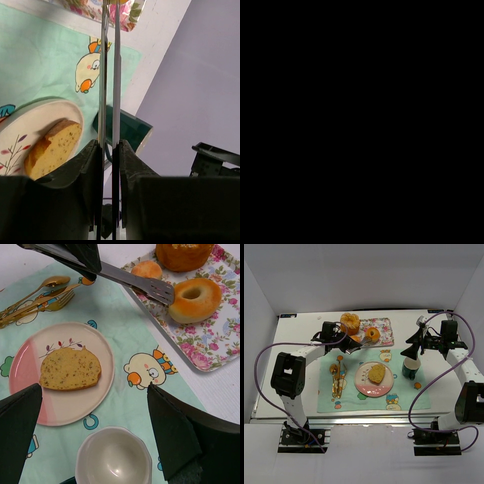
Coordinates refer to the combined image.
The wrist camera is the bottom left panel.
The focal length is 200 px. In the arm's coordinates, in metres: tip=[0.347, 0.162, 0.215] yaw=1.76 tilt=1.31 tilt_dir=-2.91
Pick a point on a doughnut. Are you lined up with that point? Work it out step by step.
Doughnut: pixel (194, 299)
Going straight down, the gripper lands at: (115, 424)
Gap right in the picture ≈ 0.146 m
Gap up in the picture ≈ 0.201 m
Picture right, in the arm's axes = (cos(yaw), sin(yaw)) = (cos(1.76), sin(1.76)) = (-0.188, 0.982)
Picture up, in the arm's axes = (-sin(yaw), cos(yaw)) = (-0.982, -0.188)
Move = gap right × picture right + gap up × picture up = 0.146 × (-0.188, 0.982) + 0.201 × (-0.982, -0.188) = (-0.225, 0.106) m
New position = tip + move = (0.347, 0.162) + (-0.225, 0.106) = (0.122, 0.268) m
Length of the move = √((-0.225)² + 0.106²) = 0.249 m
Lined up (within 0.02 m)? 0.249 ≥ 0.02, so no
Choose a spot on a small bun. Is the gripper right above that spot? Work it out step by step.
Small bun: pixel (145, 269)
Going straight down, the gripper lands at: (115, 424)
Gap right in the picture ≈ 0.070 m
Gap up in the picture ≈ 0.296 m
Picture right, in the arm's axes = (cos(yaw), sin(yaw)) = (cos(1.76), sin(1.76)) = (-0.188, 0.982)
Picture up, in the arm's axes = (-sin(yaw), cos(yaw)) = (-0.982, -0.188)
Move = gap right × picture right + gap up × picture up = 0.070 × (-0.188, 0.982) + 0.296 × (-0.982, -0.188) = (-0.304, 0.013) m
New position = tip + move = (0.347, 0.162) + (-0.304, 0.013) = (0.043, 0.175) m
Length of the move = √((-0.304)² + 0.013²) = 0.304 m
Lined up (within 0.02 m)? 0.304 ≥ 0.02, so no
